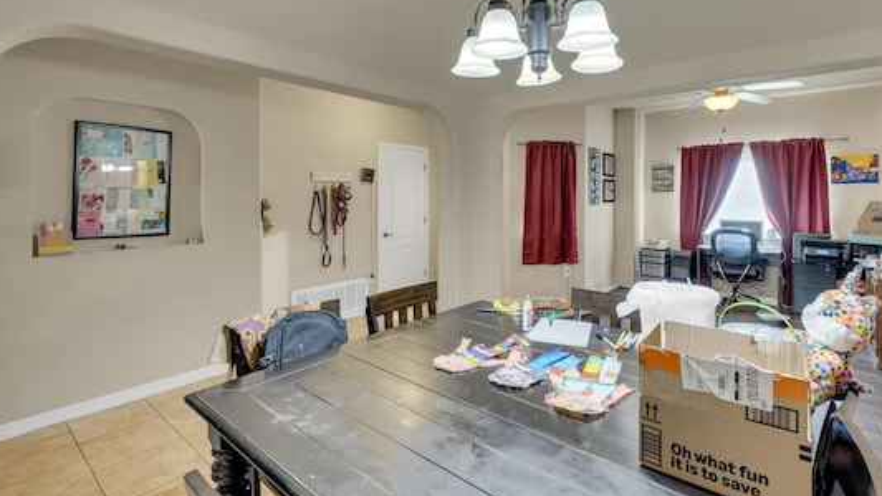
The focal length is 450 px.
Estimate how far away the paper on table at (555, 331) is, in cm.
207.7
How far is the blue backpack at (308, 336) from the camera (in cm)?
192.8
